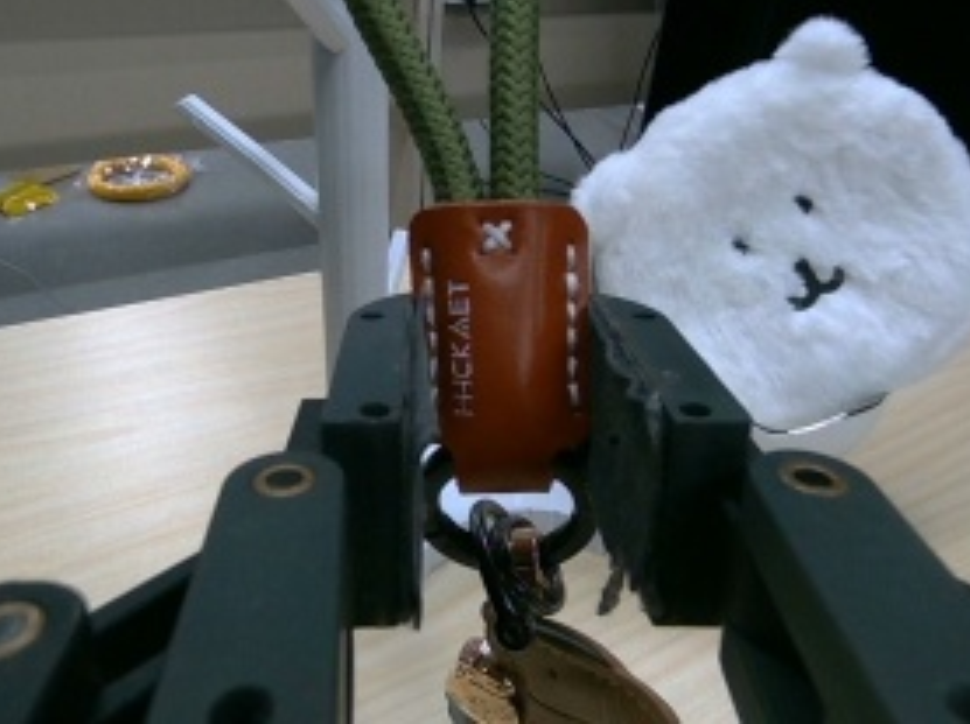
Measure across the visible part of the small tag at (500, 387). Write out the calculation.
Physical size ~ 3.7 cm
Opposite edges: (500, 204), (500, 491)
Apparent size = 491 - 204 = 287 px
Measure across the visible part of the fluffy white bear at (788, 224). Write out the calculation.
Physical size ~ 12.6 cm
Opposite edges: (688, 98), (911, 380)
Apparent size = sqrt((911 - 688)**2 + (380 - 98)**2) = 360 px
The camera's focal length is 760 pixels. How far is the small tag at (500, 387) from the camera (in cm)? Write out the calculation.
Depth = focal length * physical size / apparent size = 760 * 3.7 / 287 = 9.8 cm
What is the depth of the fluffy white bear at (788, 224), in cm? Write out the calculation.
Depth = focal length * physical size / apparent size = 760 * 12.6 / 360 = 26.6 cm
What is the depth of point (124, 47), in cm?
135.6
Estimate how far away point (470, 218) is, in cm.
9.8
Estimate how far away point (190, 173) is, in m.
2.168
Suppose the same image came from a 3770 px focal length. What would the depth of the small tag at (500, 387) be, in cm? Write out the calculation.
Depth = focal length * physical size / apparent size = 3770 * 3.7 / 287 = 48.6 cm
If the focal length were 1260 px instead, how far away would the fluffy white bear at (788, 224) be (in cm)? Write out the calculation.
Depth = focal length * physical size / apparent size = 1260 * 12.6 / 360 = 44.1 cm
